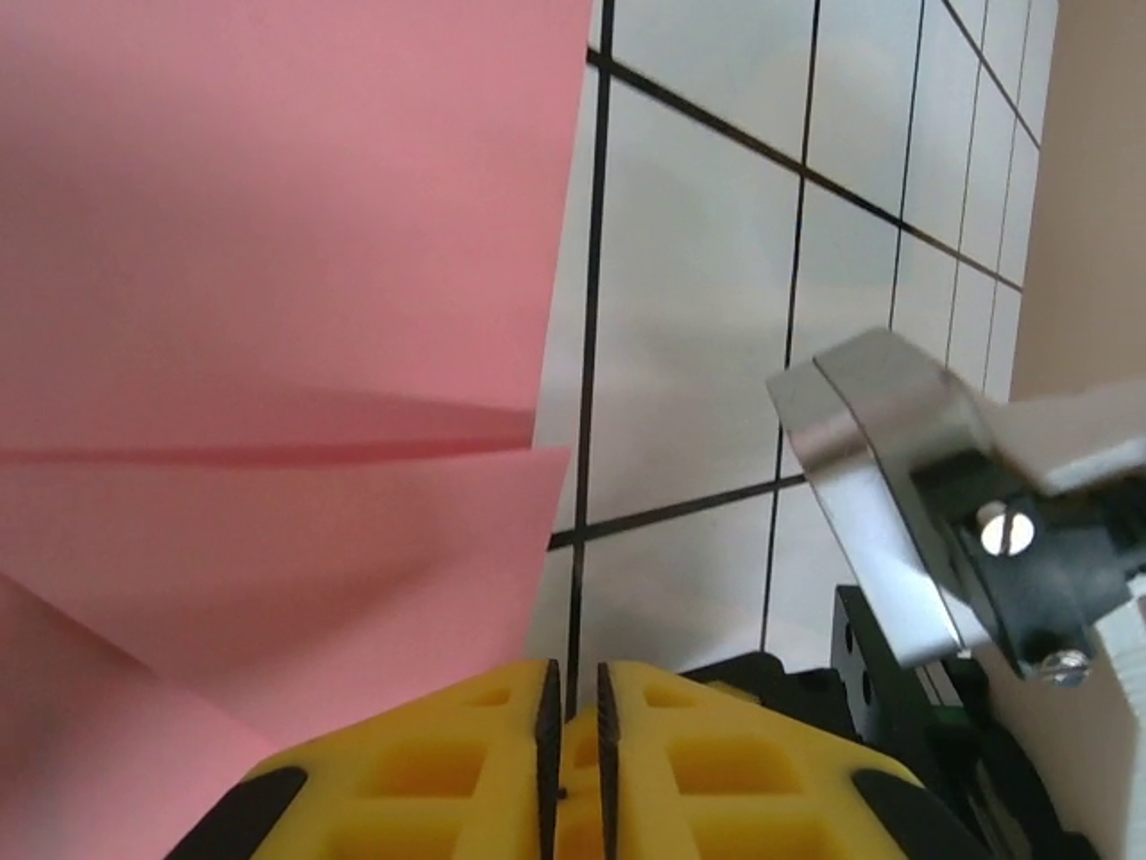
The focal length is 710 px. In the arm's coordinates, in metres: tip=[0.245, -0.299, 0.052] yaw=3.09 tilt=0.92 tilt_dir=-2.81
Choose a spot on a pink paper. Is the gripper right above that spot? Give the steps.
Pink paper: pixel (280, 214)
Spot straight below the gripper: (385, 610)
Gap right in the image ≈ -0.015 m
Gap up in the image ≈ 0.064 m
Image right, in the arm's axes = (cos(yaw), sin(yaw)) = (cos(3.09), sin(3.09)) = (-0.999, 0.052)
Image up, in the arm's axes = (-sin(yaw), cos(yaw)) = (-0.052, -0.999)
Move = gap right * image right + gap up * image up = -0.015 * (-0.999, 0.052) + 0.064 * (-0.052, -0.999) = (0.012, -0.065) m
Goal = tip + move = (0.245, -0.299) + (0.012, -0.065) = (0.257, -0.364) m
Distance to move = sqrt(0.012^2 + (-0.065)^2) = 0.066 m
Lined up (within 0.02 m)? 0.066 >= 0.02, so no
